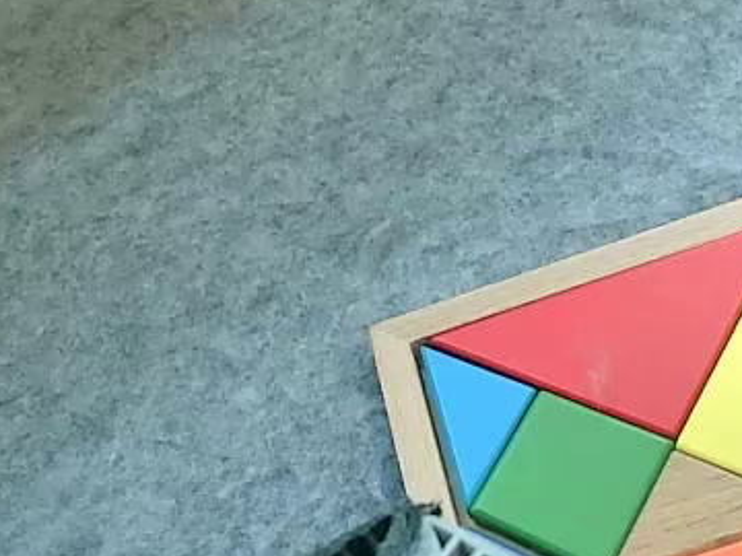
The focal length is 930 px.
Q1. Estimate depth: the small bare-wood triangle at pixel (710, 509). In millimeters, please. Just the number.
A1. 201

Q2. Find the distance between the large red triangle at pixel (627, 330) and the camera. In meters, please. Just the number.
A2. 0.227

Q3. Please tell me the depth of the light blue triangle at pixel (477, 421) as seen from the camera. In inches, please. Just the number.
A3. 8.9

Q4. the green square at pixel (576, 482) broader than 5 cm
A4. No.

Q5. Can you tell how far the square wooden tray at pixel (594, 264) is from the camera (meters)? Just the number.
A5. 0.240

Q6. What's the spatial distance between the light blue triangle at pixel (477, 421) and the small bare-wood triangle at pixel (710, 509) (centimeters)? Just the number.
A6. 5.8

